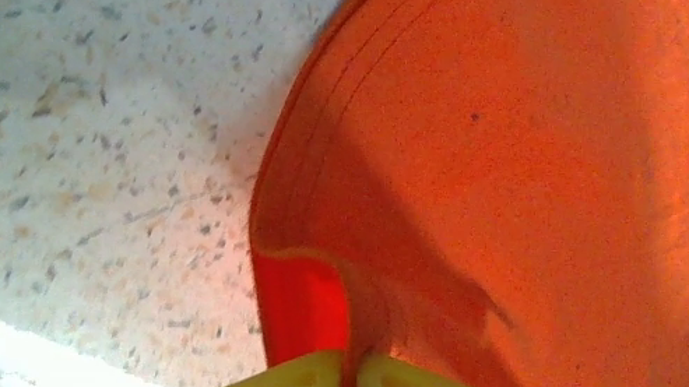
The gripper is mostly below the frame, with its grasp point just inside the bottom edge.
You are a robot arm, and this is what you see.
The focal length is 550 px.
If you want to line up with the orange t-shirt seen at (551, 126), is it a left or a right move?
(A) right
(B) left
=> (A) right
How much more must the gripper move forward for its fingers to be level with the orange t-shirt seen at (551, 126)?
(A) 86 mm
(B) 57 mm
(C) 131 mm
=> (C) 131 mm
